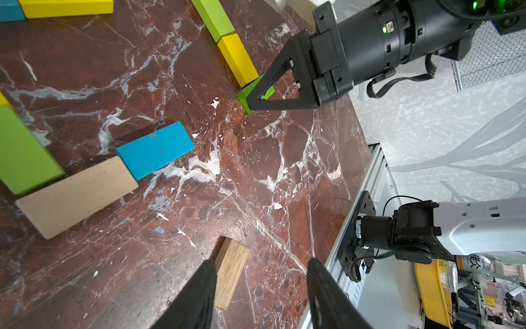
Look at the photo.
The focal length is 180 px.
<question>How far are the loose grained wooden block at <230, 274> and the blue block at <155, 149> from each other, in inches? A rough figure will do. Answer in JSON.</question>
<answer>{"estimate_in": 6}</answer>
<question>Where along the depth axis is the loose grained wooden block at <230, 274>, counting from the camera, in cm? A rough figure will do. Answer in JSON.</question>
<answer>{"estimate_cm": 20}</answer>
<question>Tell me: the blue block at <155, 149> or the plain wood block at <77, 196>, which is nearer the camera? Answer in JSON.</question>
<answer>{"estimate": "plain wood block"}</answer>
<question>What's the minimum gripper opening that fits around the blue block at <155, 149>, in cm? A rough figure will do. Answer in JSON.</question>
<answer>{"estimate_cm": 3}</answer>
